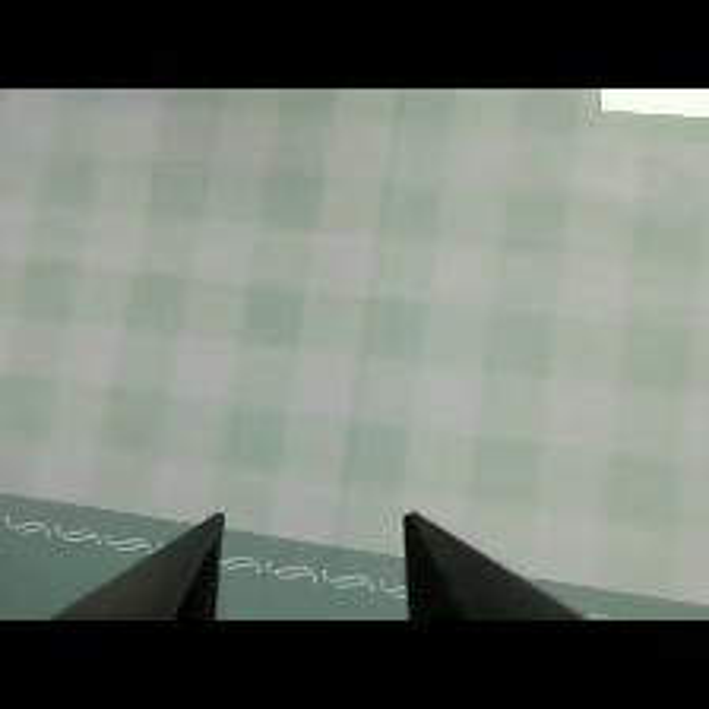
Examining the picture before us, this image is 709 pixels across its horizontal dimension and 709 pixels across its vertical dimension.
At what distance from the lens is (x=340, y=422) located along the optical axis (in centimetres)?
45.4

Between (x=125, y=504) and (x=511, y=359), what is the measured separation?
260 mm

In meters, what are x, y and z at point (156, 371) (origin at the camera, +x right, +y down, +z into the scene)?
(-0.100, -0.015, 0.478)

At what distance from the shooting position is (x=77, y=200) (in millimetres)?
507

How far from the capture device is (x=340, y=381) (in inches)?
18.05

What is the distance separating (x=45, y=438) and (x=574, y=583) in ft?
1.125

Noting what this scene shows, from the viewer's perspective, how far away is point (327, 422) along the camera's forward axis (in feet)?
1.495

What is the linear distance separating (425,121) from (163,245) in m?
0.193

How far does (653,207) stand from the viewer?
0.447m

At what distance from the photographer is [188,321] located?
481mm

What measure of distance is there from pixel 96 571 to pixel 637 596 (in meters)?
0.324

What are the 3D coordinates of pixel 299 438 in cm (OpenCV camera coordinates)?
(-0.6, 2.8, 45.7)

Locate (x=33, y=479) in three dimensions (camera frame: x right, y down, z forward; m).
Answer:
(-0.181, 0.056, 0.478)

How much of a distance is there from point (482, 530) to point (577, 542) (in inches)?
2.12

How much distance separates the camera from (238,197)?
489 mm

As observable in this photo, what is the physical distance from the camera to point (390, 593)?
433 mm

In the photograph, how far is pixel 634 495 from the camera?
1.383 ft

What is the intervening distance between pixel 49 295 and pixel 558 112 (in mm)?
358
